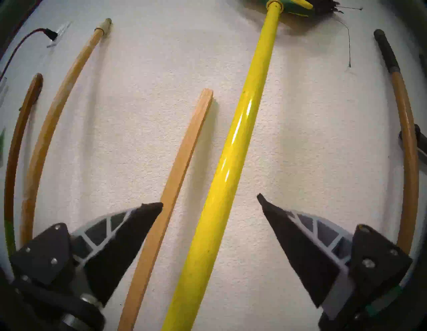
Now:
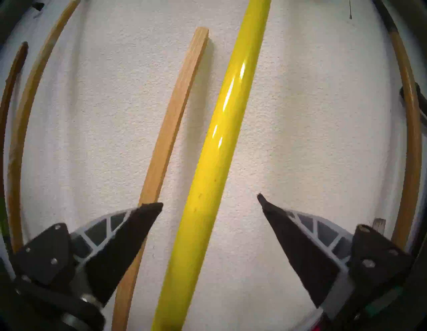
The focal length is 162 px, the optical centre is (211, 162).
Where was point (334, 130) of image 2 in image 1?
[330, 181]
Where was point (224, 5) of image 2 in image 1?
[228, 64]
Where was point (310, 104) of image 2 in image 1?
[307, 157]
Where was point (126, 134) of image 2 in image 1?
[135, 182]
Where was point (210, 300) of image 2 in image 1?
out of view
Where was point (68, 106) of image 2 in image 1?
[82, 149]
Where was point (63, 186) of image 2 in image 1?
[72, 223]
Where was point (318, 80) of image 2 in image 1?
[314, 135]
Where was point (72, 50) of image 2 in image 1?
[88, 96]
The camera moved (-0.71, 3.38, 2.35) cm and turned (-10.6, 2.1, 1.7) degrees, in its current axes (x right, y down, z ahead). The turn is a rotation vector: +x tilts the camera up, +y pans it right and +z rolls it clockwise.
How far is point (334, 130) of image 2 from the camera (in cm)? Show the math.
In image 1: (330, 181)
Lens distortion: too large to triangulate
Estimated depth ≈ 26.0 cm
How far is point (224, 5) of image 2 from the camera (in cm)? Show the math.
In image 1: (228, 64)
Lens distortion: too large to triangulate
Estimated depth ≈ 24.5 cm
